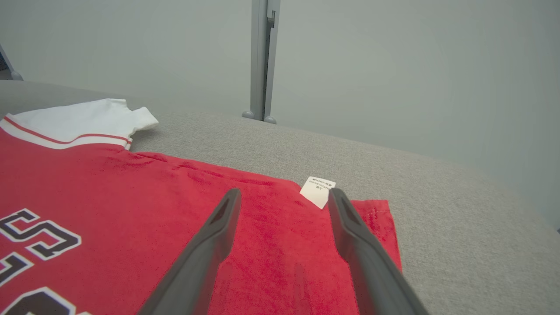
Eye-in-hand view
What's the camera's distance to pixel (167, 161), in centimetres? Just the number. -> 20.6
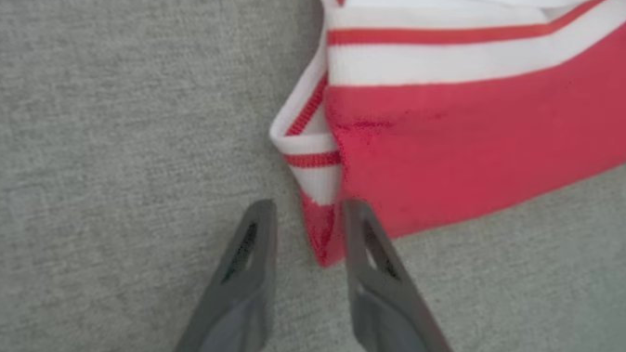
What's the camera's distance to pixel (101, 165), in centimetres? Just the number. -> 10.2
